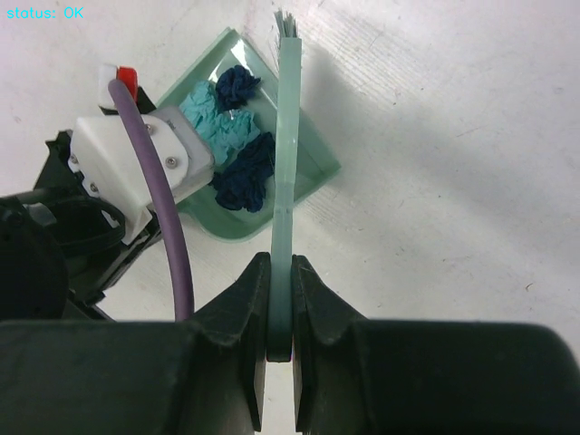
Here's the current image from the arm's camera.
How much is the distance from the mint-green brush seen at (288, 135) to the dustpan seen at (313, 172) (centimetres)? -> Around 15.0 centimetres.
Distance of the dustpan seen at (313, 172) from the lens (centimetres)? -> Around 30.1 centimetres.
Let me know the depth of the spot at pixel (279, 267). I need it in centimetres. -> Around 12.9 centimetres.
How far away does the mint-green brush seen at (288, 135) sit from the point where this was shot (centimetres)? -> Around 15.2 centimetres.
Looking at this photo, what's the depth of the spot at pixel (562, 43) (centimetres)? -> Around 23.1 centimetres.
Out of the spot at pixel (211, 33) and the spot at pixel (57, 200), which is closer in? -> The spot at pixel (57, 200).
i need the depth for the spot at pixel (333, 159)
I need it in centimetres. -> Around 29.3 centimetres.
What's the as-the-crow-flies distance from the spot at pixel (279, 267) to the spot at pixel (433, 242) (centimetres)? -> Around 19.9 centimetres.
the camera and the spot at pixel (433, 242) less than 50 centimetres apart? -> Yep.
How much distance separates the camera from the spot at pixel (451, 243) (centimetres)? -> Around 28.4 centimetres.
